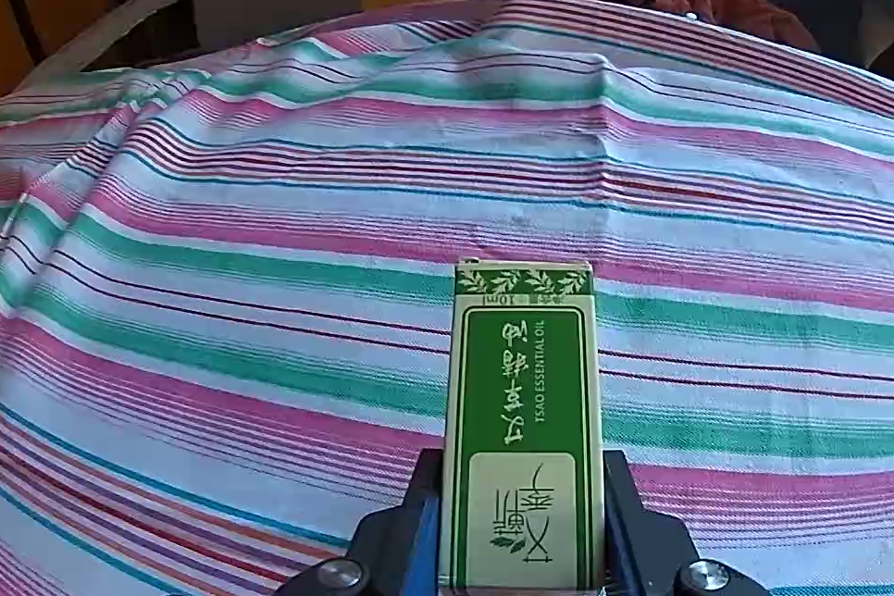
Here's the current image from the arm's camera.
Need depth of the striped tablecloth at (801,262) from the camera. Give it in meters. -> 0.205 meters from the camera.
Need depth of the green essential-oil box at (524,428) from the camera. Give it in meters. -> 0.109 meters from the camera.
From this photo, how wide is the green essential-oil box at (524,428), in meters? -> About 0.030 meters across.
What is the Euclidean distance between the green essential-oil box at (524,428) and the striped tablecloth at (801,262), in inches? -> Roughly 6.0 inches.
